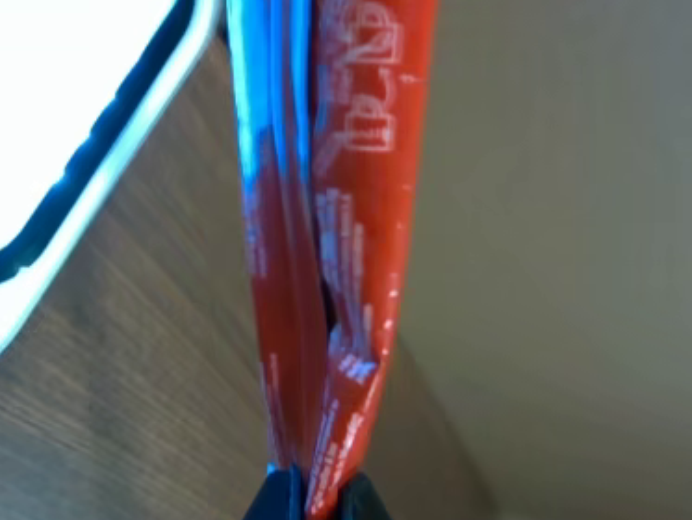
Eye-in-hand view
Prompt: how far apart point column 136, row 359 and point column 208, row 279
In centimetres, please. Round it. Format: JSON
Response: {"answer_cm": 5}

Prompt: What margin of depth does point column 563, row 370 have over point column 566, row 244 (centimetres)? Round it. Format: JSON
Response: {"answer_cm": 10}

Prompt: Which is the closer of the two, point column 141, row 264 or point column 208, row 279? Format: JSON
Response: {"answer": "point column 141, row 264"}

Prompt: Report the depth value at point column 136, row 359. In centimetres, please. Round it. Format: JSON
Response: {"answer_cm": 23}

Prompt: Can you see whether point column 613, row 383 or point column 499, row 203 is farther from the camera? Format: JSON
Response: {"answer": "point column 613, row 383"}

